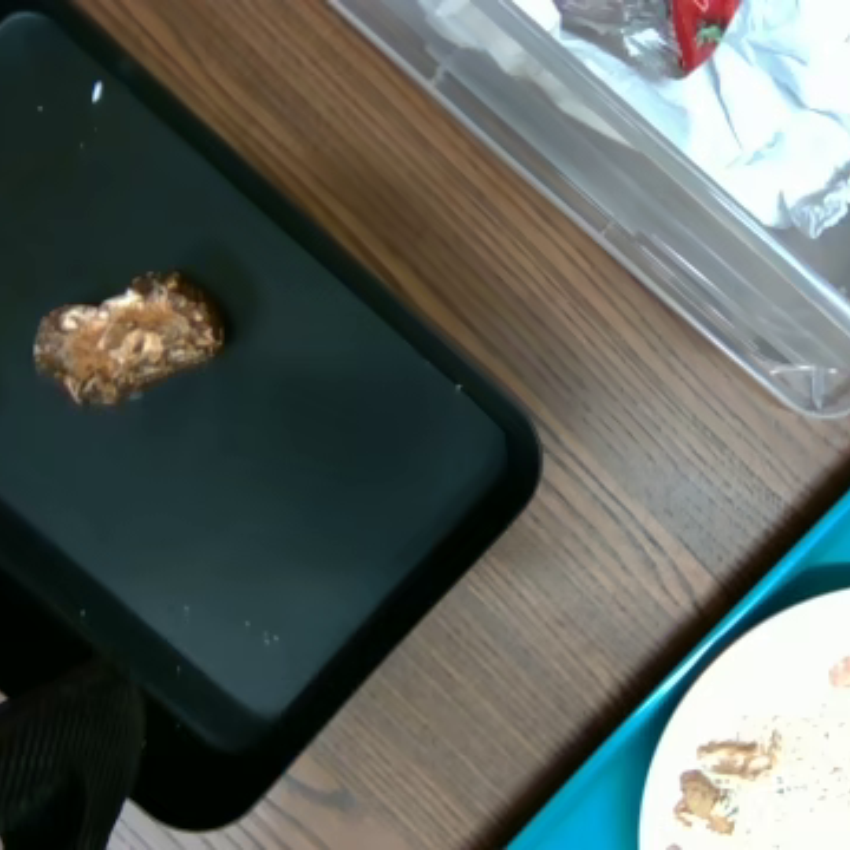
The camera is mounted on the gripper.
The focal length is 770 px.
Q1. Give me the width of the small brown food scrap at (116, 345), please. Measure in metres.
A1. 0.031 metres

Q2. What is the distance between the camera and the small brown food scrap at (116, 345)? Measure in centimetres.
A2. 26.6 centimetres

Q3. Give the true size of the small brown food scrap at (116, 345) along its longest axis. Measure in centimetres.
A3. 6.4 centimetres

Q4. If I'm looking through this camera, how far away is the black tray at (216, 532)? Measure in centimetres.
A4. 29.4 centimetres

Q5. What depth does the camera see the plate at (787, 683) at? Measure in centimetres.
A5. 29.6 centimetres

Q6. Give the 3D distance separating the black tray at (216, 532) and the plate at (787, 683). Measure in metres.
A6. 0.228 metres

